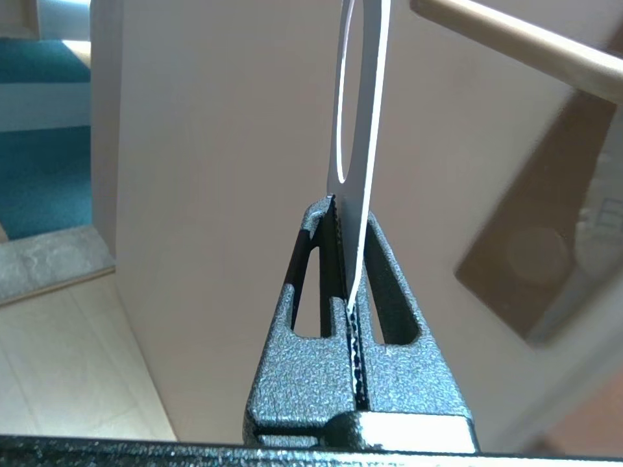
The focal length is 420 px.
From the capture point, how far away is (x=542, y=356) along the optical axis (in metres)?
0.276

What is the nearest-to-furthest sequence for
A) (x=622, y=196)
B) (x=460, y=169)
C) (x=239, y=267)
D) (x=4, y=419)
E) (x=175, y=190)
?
(x=622, y=196)
(x=460, y=169)
(x=239, y=267)
(x=175, y=190)
(x=4, y=419)

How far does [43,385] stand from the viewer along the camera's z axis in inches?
38.91

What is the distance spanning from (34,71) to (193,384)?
2.177m

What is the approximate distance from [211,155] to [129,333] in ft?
2.573

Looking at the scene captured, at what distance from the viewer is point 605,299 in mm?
246

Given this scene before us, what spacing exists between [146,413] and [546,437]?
96.8 cm

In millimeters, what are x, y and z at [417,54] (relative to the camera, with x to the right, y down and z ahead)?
(78, -132, 313)

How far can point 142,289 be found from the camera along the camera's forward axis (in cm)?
100.1

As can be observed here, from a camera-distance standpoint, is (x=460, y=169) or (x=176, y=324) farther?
(x=176, y=324)

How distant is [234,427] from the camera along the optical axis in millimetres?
691

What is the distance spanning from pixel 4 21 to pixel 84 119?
1193 millimetres

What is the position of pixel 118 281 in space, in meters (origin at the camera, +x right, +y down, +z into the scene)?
(-0.566, 0.140, 1.203)

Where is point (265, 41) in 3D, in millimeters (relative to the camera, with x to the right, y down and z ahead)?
(-50, -208, 452)

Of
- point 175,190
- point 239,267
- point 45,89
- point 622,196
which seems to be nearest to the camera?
point 622,196

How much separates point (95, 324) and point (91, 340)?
5.2 cm

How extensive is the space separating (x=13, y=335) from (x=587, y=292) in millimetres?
1257

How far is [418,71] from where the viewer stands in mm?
314

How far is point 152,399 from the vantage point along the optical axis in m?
1.043

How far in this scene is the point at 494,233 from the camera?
0.925 feet

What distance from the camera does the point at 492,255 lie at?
0.285 metres

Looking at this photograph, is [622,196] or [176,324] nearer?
[622,196]

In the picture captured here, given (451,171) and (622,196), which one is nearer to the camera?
(622,196)
